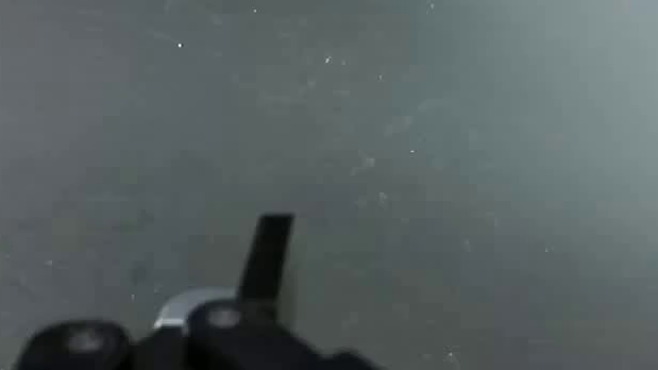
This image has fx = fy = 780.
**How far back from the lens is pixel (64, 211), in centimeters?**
Close to 55.7 cm.

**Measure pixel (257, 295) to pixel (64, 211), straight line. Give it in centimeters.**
It's about 46.4 cm.

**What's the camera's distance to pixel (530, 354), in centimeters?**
That's 54.2 cm.

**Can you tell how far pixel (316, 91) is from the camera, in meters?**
0.515 m or so.

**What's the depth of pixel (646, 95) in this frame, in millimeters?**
That's 490 mm.

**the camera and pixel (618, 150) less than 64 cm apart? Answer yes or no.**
Yes.

